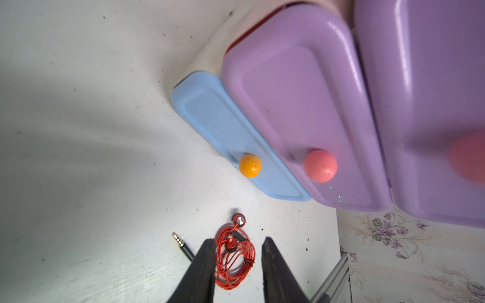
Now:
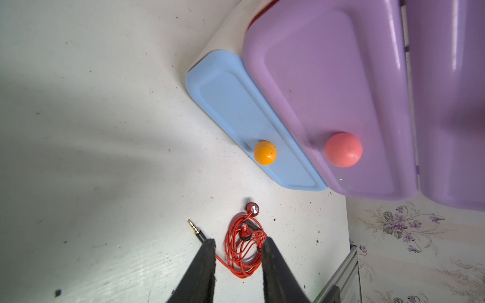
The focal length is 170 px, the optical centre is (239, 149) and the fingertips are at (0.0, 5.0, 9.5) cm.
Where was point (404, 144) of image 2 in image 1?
[377, 161]
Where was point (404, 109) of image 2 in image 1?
[371, 132]
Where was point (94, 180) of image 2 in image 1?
[75, 196]
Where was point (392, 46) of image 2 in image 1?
[353, 77]
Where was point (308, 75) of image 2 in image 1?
[284, 98]
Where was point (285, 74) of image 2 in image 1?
[263, 95]
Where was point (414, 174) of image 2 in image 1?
[387, 188]
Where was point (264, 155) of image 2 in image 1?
[248, 168]
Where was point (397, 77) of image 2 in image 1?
[361, 104]
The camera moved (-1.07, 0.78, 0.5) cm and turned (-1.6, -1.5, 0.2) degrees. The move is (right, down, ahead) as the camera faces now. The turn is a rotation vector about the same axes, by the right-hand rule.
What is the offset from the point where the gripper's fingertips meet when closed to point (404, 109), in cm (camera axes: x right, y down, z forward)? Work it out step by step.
Match in image 1: (371, 132)
Lens distortion: small
Without the rotation = (371, 132) rotated by (1.6, 1.5, -0.2) degrees = (379, 126)
Shift in x = 379 - 404 = -25 px
Pixels from centre = 379 - 239 = 140 px
Depth = (focal length * move right - pixels from centre * move ahead) / shift = (170 * (-1.07) - 140 * 0.5) / (-25) = (-181.9 - 70) / (-25) = -251.9 / (-25) = 10.1 cm
Right of the camera ≈ 9.8 cm
Down from the camera ≈ -2.2 cm
Offset = (right, down, depth) - fingertips = (9.8, -2.2, 10.1) - (0.0, 5.0, 9.5) = (9.8, -7.2, 0.6) cm
Is that point where the fingertips would close? no
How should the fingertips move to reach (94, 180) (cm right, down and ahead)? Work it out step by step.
Match in image 1: (75, 196)
Lens distortion: small, but non-square pixels can throw off triangulation
Depth ≈ 11.3 cm
Right of the camera ≈ -9.6 cm
Down from the camera ≈ 1.9 cm
Offset = (right, down, depth) - fingertips = (-9.6, 1.9, 11.3) - (0.0, 5.0, 9.5) = (-9.6, -3.1, 1.8) cm
Is that point where the fingertips would close? no
